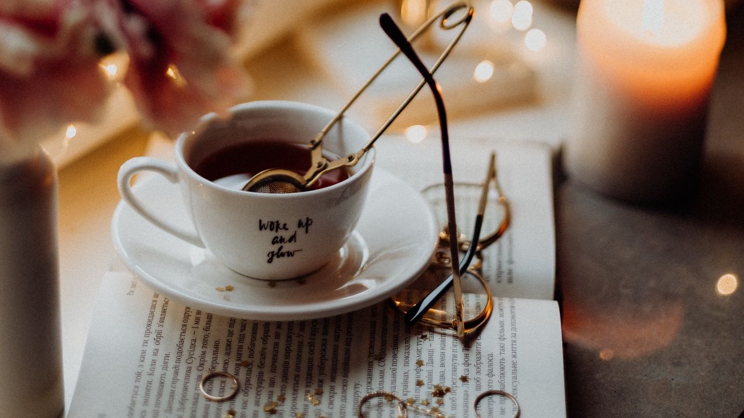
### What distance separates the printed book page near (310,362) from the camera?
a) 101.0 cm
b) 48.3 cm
b

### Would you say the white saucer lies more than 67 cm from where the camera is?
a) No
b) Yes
a

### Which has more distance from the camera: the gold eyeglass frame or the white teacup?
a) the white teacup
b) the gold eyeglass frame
b

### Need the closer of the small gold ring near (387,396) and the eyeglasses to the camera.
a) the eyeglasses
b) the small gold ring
b

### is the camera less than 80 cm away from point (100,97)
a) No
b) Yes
b

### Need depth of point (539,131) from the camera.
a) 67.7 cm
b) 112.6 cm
a

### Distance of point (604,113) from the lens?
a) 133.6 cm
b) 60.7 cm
b

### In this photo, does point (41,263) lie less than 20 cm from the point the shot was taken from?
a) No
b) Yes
a

